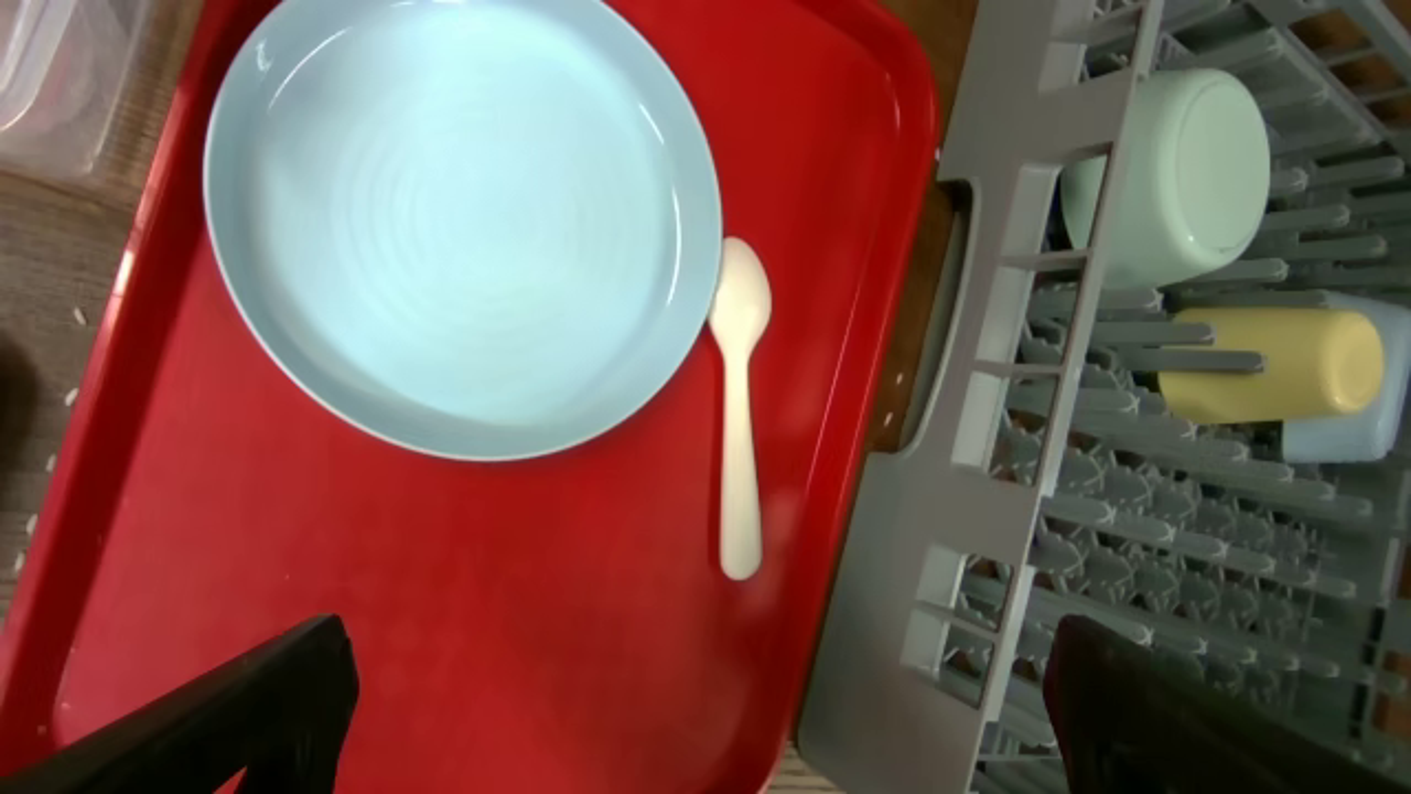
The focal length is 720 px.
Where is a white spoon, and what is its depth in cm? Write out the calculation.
Location: (741, 409)
Edge pixels: (730, 578), (742, 241)
Span in the image = √((742 − 730)² + (578 − 241)²) = 337 px
True span ≈ 15.6 cm
Depth = focal length × true span / span in the image = 720 × 15.6 / 337 = 33.3 cm
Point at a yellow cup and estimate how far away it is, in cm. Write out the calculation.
Location: (1277, 362)
Edge pixels: (1271, 307), (1271, 420)
Span in the image = 420 − 307 = 113 px
True span ≈ 6.3 cm
Depth = focal length × true span / span in the image = 720 × 6.3 / 113 = 40.1 cm
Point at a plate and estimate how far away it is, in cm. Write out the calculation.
Location: (461, 221)
Edge pixels: (210, 230), (719, 230)
Span in the image = 719 − 210 = 509 px
True span ≈ 18.4 cm
Depth = focal length × true span / span in the image = 720 × 18.4 / 509 = 26.0 cm
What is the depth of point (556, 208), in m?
0.293
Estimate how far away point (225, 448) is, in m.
0.248
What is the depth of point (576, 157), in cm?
29.5
